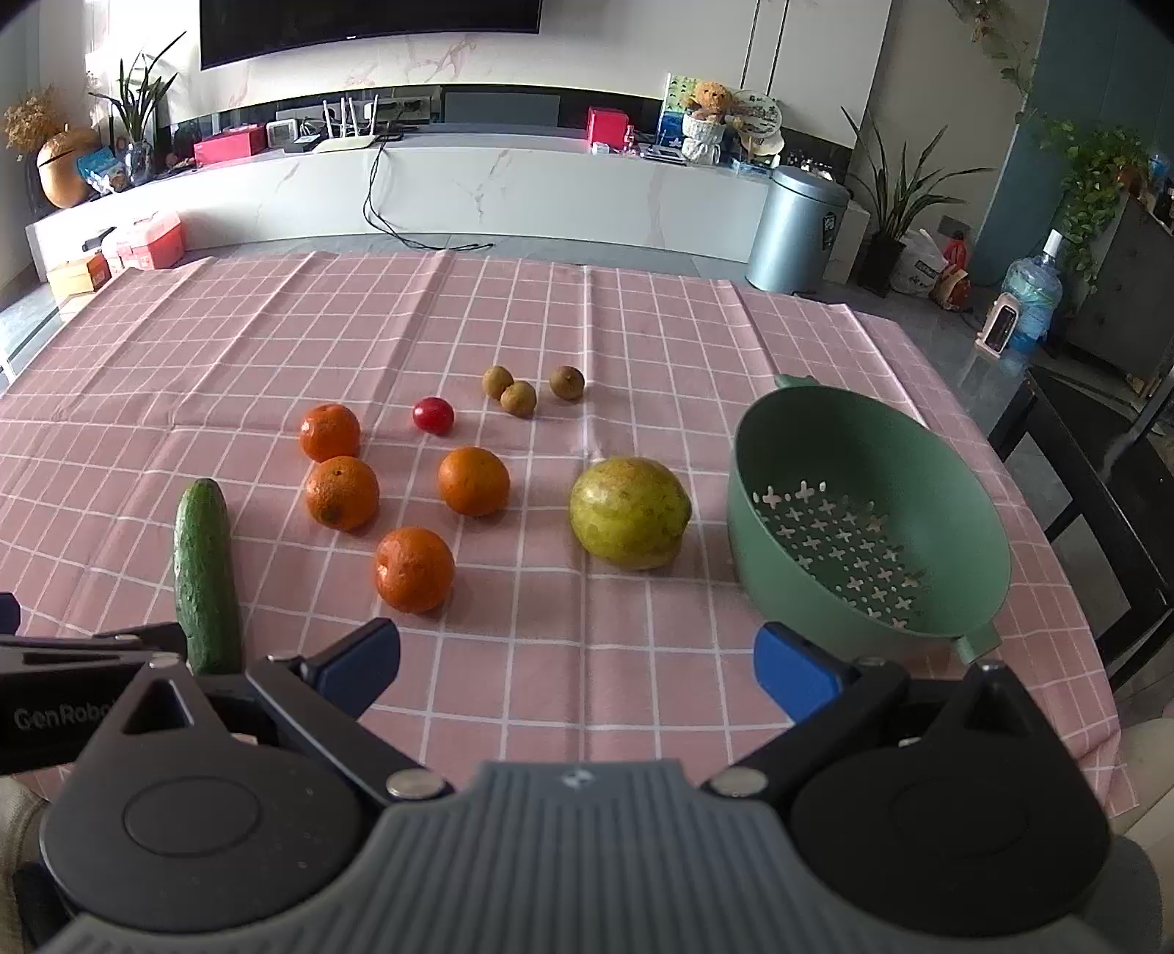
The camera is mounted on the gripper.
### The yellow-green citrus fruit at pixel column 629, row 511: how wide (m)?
0.068

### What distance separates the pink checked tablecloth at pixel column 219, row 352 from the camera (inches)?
17.7

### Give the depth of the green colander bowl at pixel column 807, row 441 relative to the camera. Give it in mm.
372

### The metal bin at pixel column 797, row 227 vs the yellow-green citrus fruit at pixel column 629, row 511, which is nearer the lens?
yellow-green citrus fruit

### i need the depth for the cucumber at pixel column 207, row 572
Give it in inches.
10.1

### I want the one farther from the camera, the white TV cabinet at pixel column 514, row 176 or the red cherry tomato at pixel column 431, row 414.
white TV cabinet

